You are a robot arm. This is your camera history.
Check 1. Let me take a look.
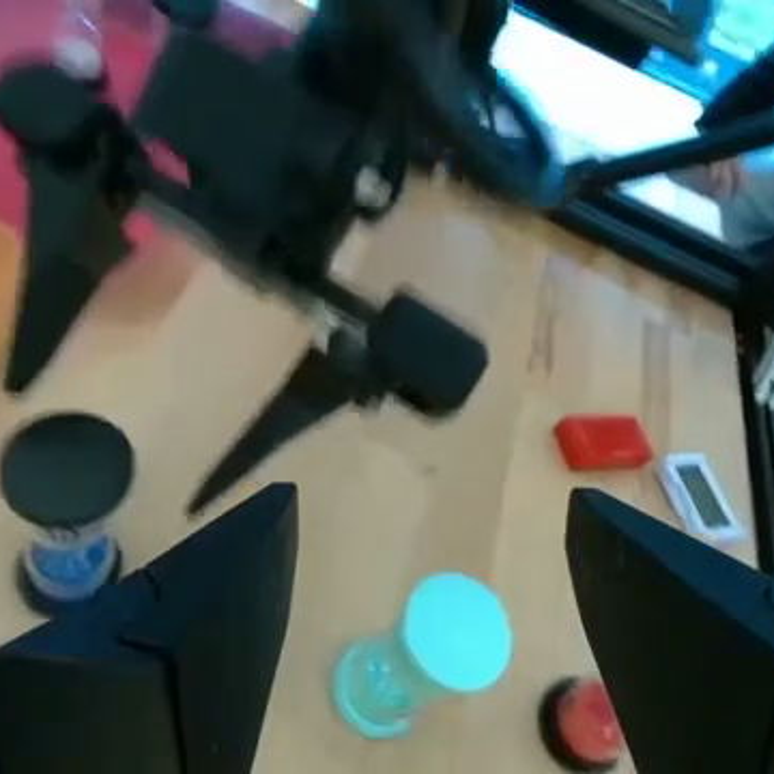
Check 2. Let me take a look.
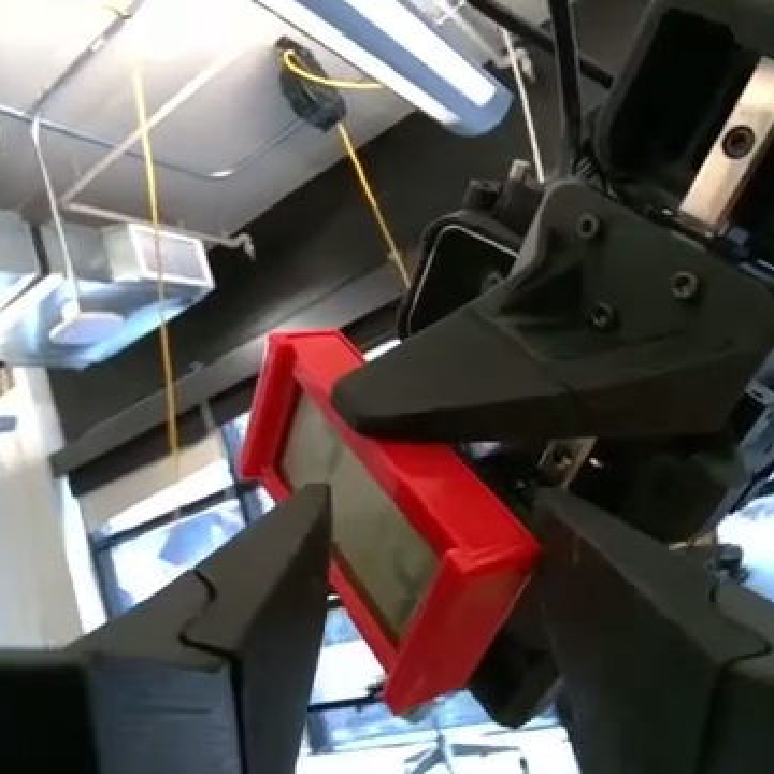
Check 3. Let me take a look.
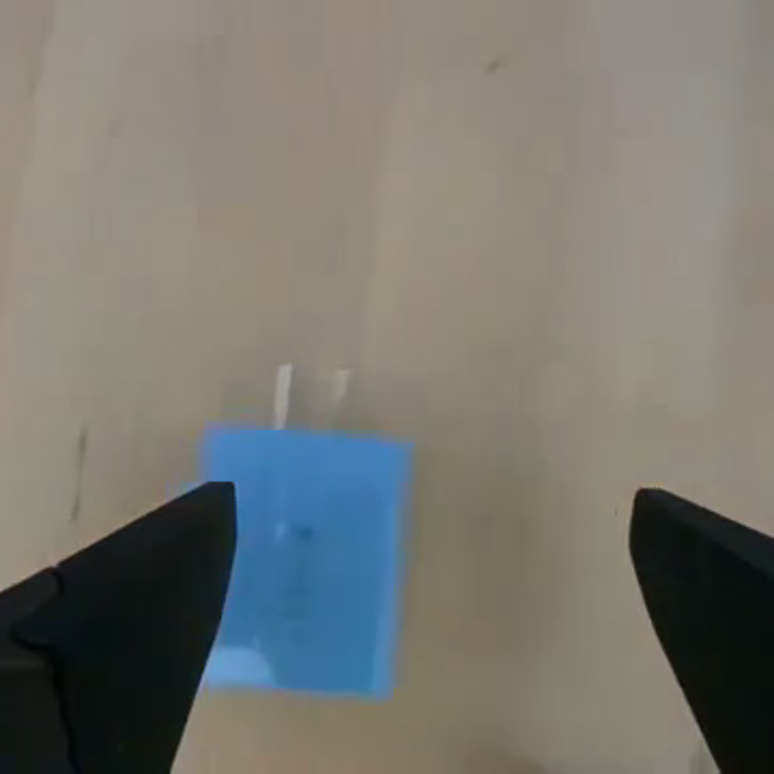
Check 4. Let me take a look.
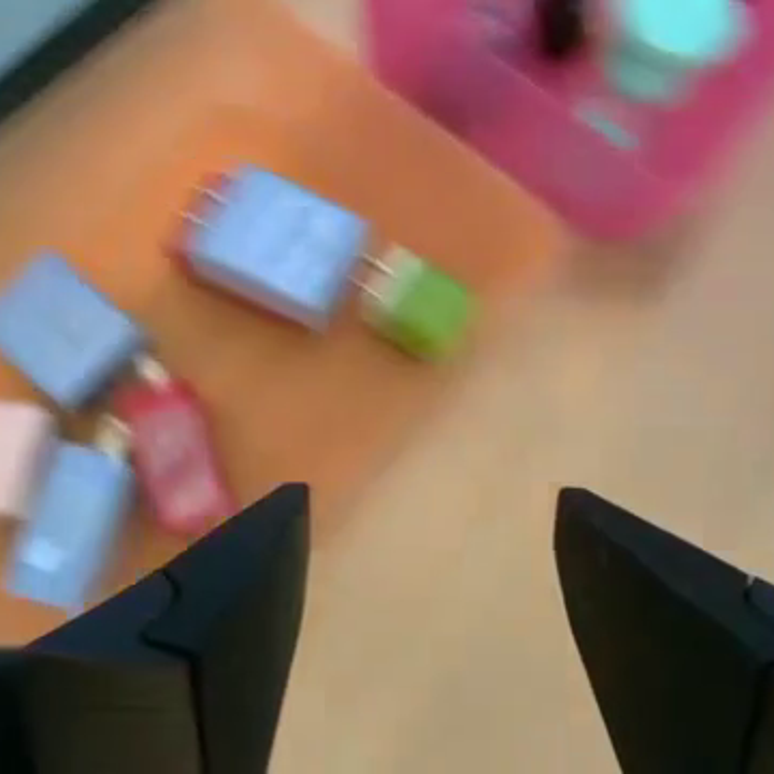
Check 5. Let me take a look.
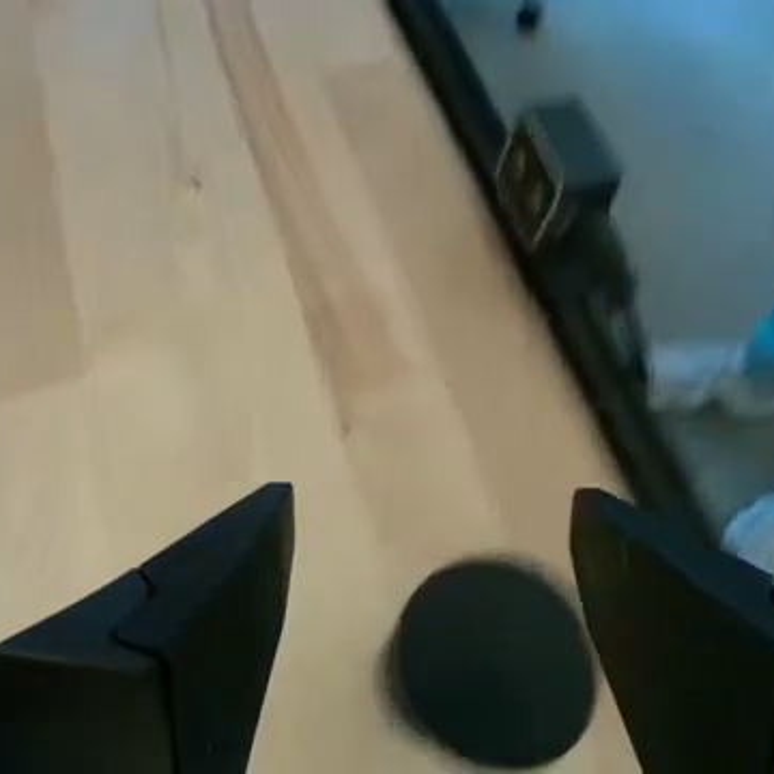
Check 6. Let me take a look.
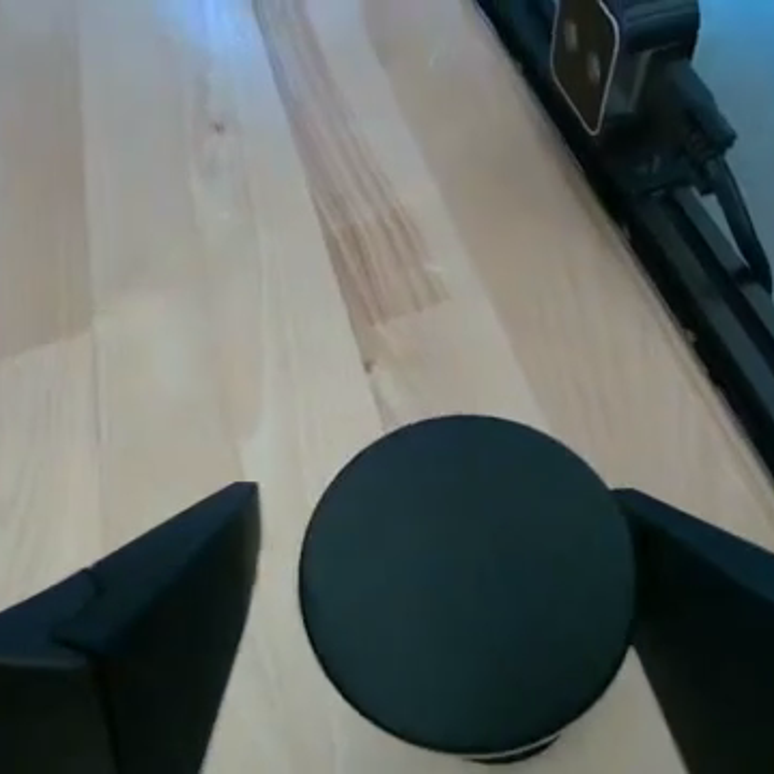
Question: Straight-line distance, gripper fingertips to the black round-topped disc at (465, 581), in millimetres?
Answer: Distance is 18 mm.

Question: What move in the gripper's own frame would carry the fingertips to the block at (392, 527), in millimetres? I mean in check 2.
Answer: Estimate: 6 mm to the left, 3 mm down and 2 mm forward.

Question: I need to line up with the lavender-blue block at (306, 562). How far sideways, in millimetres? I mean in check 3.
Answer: 22 mm to the left.

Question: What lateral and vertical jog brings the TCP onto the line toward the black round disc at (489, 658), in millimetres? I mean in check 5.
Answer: I'd say 17 mm to the right and 52 mm down.

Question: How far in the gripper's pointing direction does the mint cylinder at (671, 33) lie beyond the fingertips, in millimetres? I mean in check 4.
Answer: Around 191 mm forward.

